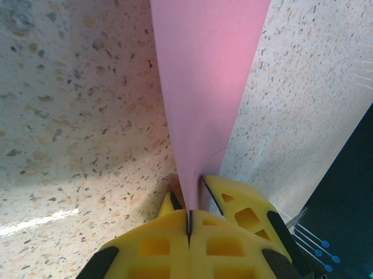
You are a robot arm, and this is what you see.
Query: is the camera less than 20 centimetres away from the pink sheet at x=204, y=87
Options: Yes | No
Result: Yes
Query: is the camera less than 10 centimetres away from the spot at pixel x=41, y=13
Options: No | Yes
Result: Yes
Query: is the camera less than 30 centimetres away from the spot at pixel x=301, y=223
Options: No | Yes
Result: No
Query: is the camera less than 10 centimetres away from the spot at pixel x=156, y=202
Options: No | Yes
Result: No
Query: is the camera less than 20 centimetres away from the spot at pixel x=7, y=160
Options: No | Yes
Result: Yes
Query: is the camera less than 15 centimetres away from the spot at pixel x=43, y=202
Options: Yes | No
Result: Yes
